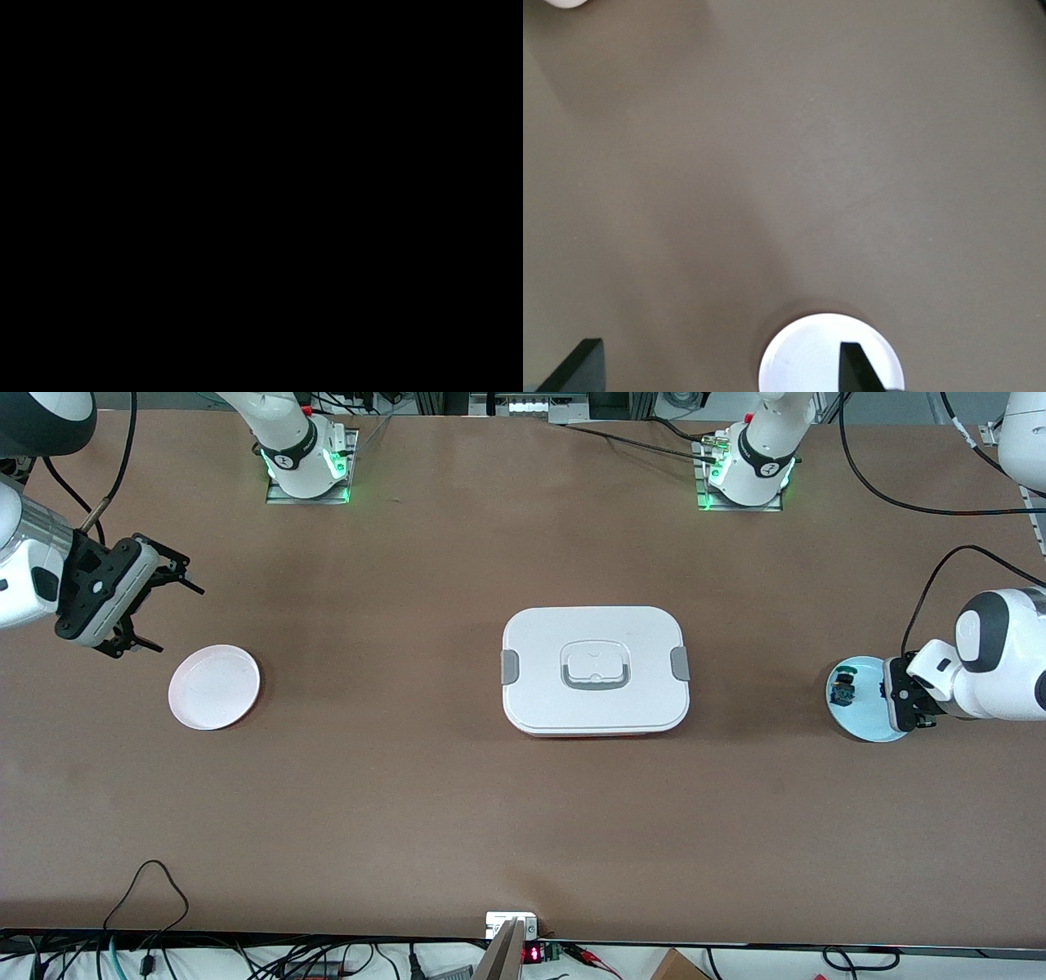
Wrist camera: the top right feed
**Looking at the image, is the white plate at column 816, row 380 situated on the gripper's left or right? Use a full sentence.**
Relative to the end effector, the white plate at column 816, row 380 falls on the right.

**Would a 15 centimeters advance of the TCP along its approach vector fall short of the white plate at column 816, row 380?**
Yep

